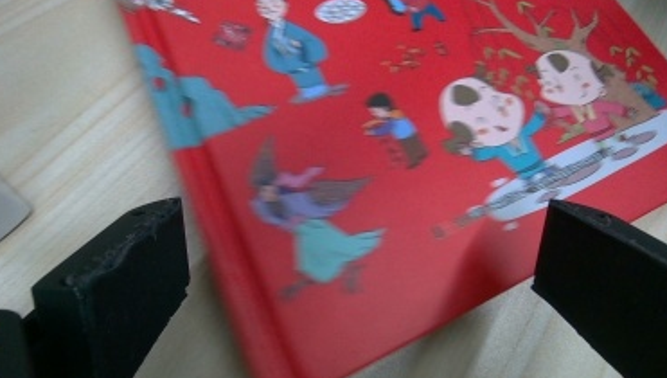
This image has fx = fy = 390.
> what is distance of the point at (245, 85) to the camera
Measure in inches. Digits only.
4.3
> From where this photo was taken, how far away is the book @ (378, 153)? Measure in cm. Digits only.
10.7
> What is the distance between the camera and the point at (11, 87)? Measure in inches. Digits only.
4.6
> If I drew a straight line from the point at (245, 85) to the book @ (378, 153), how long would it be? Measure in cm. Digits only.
4.2
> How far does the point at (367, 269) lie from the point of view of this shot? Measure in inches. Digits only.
3.8
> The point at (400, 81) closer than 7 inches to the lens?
yes
